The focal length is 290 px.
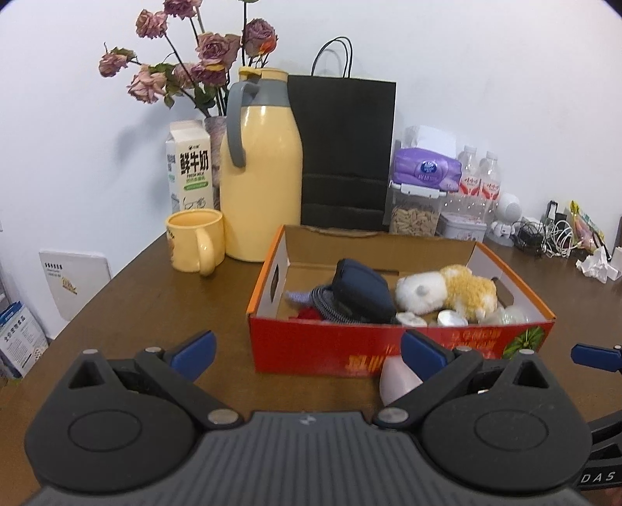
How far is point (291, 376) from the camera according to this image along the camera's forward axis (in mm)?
264

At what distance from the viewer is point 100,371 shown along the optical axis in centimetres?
6.8

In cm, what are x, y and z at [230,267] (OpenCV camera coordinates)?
(-12.7, 1.2, 45.5)

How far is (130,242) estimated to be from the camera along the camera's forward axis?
0.76 m

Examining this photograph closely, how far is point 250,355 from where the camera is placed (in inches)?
11.29

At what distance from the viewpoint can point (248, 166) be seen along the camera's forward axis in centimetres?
40.6

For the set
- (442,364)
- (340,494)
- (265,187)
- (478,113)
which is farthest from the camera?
(478,113)

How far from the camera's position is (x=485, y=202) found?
0.61 metres

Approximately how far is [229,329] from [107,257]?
0.74m

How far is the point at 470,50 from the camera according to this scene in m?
0.49

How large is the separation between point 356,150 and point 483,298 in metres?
0.37

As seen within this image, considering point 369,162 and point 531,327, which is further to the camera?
point 369,162

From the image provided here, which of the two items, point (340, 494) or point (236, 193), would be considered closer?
point (340, 494)

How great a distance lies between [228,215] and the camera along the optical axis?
0.45 meters

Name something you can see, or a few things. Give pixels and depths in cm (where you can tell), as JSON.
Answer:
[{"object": "white-and-yellow plush", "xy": [446, 291], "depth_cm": 34.2}, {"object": "red box", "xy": [322, 346], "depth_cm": 24.2}, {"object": "milk carton", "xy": [190, 167], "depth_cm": 49.1}, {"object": "black bag", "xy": [346, 151], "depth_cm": 53.6}, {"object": "coiled cable", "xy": [325, 301]}, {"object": "navy pouch", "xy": [361, 288], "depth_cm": 27.8}]

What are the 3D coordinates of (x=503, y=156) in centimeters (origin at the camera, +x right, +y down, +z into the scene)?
(51.3, -27.3, 60.5)

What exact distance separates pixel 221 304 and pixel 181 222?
0.620 ft

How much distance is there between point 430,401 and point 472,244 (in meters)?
0.45
